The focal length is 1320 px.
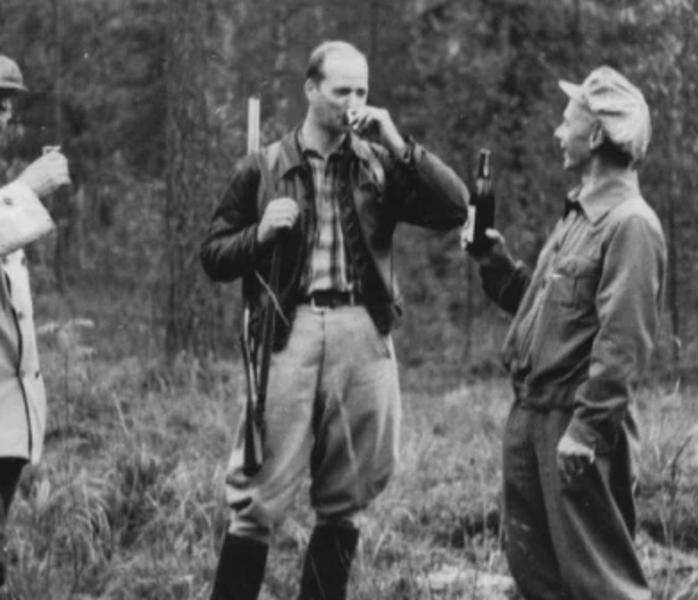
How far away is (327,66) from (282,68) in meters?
21.0

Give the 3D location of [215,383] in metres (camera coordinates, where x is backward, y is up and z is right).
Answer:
(-10.09, -0.64, -1.03)

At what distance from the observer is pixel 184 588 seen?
556 centimetres

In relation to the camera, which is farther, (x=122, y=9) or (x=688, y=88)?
(x=122, y=9)

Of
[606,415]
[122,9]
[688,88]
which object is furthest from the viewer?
[122,9]

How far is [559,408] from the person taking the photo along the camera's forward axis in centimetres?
439

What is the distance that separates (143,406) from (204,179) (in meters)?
2.88

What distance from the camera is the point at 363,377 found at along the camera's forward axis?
4.81m

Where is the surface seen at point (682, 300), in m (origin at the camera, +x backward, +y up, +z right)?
(-17.60, -0.01, 4.40)

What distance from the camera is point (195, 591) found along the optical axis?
5489 mm

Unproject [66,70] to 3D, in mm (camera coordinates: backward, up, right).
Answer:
(-32374, 5645, -6941)

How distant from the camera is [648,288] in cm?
418

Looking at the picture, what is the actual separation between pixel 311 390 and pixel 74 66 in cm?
2890

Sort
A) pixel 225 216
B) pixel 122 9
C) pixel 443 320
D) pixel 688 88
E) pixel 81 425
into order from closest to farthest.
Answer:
pixel 225 216
pixel 81 425
pixel 688 88
pixel 443 320
pixel 122 9

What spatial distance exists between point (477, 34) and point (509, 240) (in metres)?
4.46

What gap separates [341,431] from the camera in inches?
190

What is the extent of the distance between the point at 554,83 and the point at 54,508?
12.3 meters

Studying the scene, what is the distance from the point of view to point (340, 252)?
4859 mm

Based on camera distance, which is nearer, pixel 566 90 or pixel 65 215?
pixel 566 90

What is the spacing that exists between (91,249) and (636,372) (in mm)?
24975

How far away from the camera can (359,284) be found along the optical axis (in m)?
4.88

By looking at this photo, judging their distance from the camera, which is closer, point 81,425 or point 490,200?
point 490,200

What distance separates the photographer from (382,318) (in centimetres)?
494
